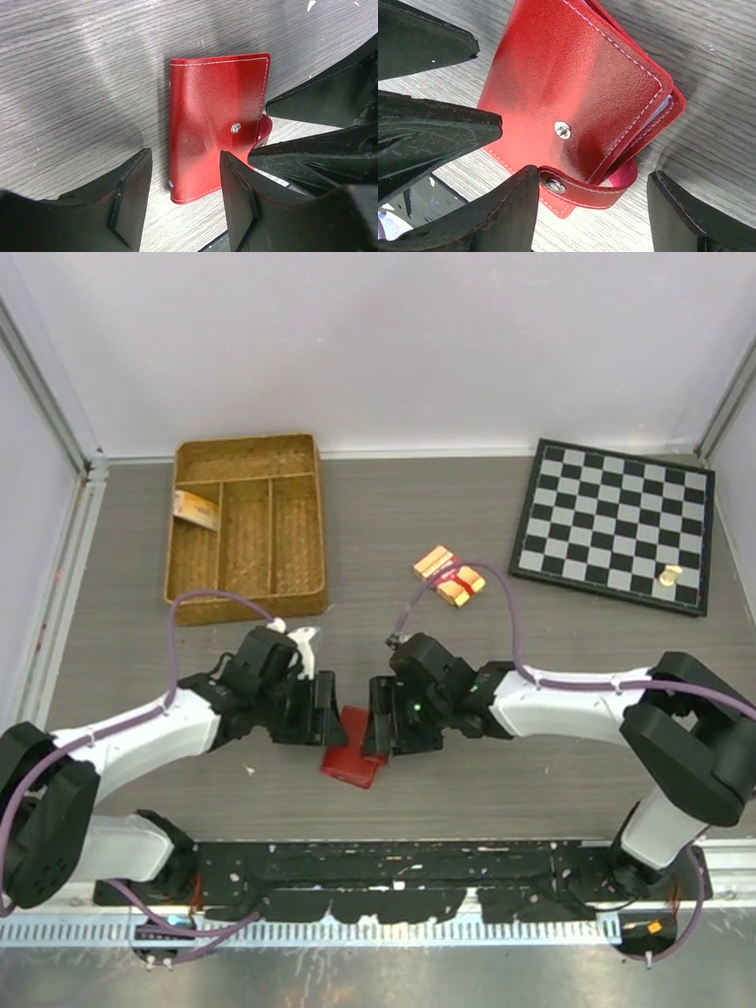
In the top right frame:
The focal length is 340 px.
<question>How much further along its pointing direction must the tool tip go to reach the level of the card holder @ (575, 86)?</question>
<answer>1.8 cm along the approach axis.</answer>
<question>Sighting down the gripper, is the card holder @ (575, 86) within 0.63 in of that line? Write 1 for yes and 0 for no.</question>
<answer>0</answer>
